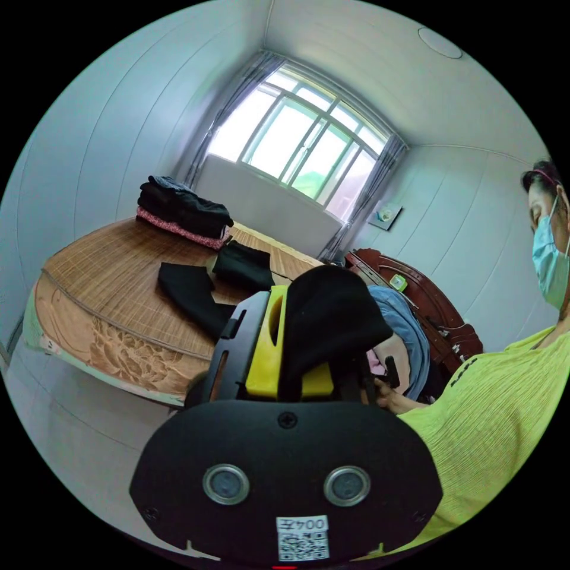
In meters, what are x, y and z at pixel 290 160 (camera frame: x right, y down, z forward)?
(0.088, -3.073, 3.234)

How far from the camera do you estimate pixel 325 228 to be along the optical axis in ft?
13.881

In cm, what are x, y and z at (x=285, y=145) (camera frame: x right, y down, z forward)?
(-1.0, -338.6, 302.3)

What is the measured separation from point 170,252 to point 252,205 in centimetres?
307.1

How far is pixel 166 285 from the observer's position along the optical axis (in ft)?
2.618

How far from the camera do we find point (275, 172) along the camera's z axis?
334.9 centimetres

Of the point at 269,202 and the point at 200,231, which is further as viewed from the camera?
the point at 269,202

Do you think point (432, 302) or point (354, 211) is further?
point (354, 211)

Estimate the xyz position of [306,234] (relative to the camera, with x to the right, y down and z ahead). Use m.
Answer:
(0.532, -1.464, 4.218)

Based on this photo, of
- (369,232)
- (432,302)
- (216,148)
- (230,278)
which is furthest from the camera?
(369,232)

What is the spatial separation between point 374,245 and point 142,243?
4.333 metres

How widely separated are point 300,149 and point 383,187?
8.160 ft

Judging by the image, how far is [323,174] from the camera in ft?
11.646

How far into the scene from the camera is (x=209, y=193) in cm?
323.7

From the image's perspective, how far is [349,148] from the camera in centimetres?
320.0

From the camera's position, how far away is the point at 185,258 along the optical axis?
110.6cm

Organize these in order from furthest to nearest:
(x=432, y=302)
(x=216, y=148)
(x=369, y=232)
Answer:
(x=369, y=232) > (x=216, y=148) > (x=432, y=302)

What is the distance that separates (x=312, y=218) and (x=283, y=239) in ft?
3.074

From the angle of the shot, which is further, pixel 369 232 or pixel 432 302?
pixel 369 232

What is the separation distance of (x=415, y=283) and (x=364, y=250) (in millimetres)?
1739

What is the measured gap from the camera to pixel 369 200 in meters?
3.878

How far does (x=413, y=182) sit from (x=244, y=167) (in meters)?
4.051

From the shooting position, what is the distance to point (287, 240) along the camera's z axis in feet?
13.769
